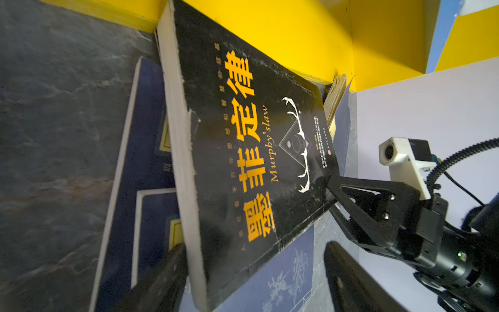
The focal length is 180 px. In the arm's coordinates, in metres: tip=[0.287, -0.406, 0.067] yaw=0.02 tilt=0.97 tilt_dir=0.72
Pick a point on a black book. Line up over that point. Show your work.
Black book: at (243, 151)
Going straight down, the gripper lands at: (246, 252)
Gap right in the image ≈ 0.003 m
Gap up in the image ≈ 0.053 m
Image right, in the arm's axes = (cos(yaw), sin(yaw)) = (cos(0.02), sin(0.02)) = (1.000, 0.020)
Image up, in the arm's axes = (-sin(yaw), cos(yaw)) = (-0.020, 1.000)
Move = gap right × image right + gap up × image up = 0.003 × (1.000, 0.020) + 0.053 × (-0.020, 1.000) = (0.002, 0.053) m
Target = tip + move = (0.287, -0.406) + (0.002, 0.053) = (0.289, -0.353) m
Length of the move = √(0.002² + 0.053²) = 0.053 m
Lined up to begin with (within 0.02 m)? 0.053 ≥ 0.02, so no
